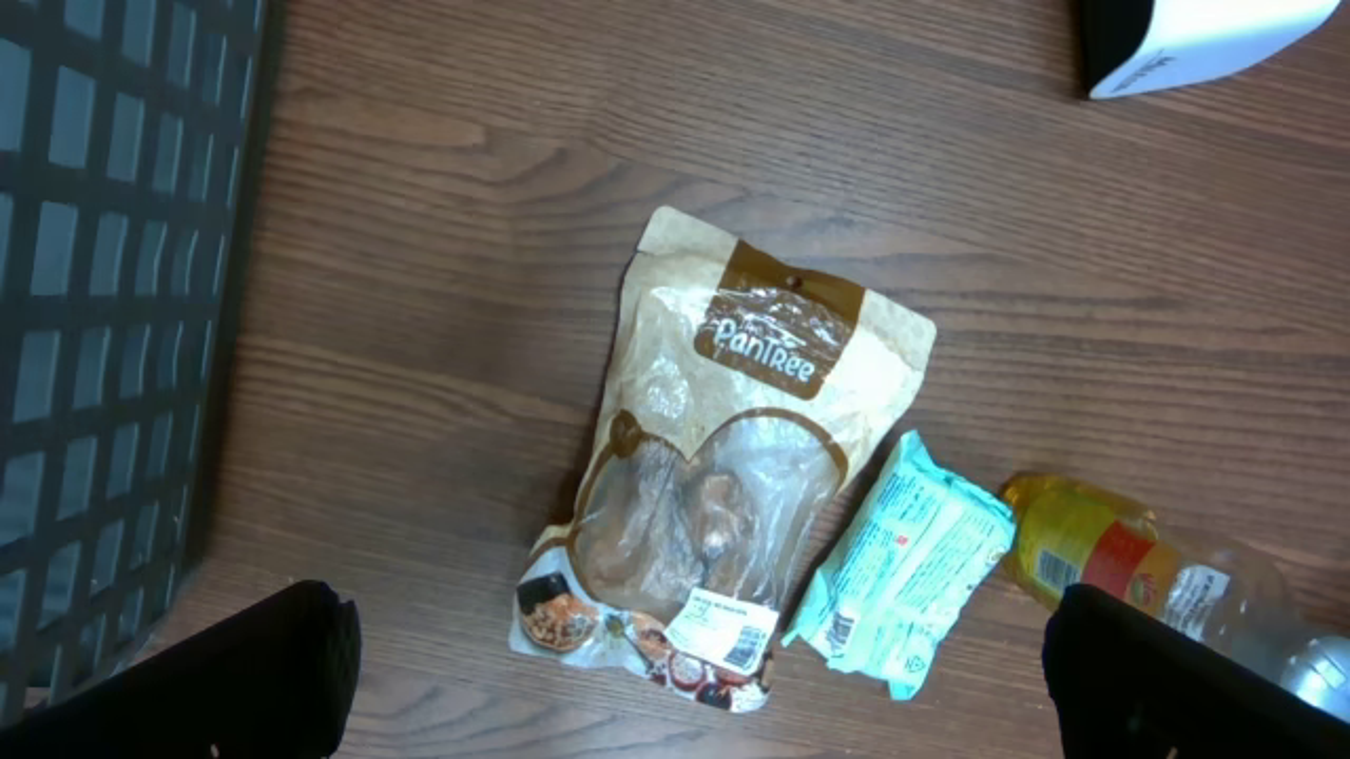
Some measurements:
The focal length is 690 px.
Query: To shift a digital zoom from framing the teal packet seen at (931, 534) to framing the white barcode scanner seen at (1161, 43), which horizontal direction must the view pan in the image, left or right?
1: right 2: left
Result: 1
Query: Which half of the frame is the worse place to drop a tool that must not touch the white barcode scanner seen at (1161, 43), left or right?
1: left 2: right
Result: 2
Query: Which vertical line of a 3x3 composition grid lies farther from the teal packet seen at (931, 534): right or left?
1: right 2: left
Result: 2
